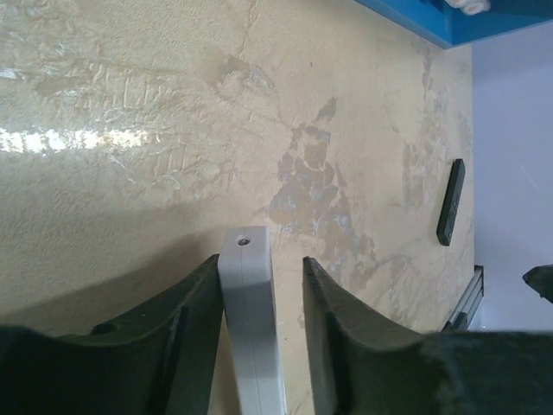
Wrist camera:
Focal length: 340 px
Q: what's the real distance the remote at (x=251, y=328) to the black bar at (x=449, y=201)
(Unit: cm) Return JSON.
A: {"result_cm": 45.6}
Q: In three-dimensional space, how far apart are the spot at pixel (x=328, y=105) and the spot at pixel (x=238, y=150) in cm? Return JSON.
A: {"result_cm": 10.2}
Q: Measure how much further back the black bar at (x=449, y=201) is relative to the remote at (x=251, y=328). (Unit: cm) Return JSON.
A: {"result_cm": 36.6}
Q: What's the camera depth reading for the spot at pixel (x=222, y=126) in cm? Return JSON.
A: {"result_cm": 17.7}
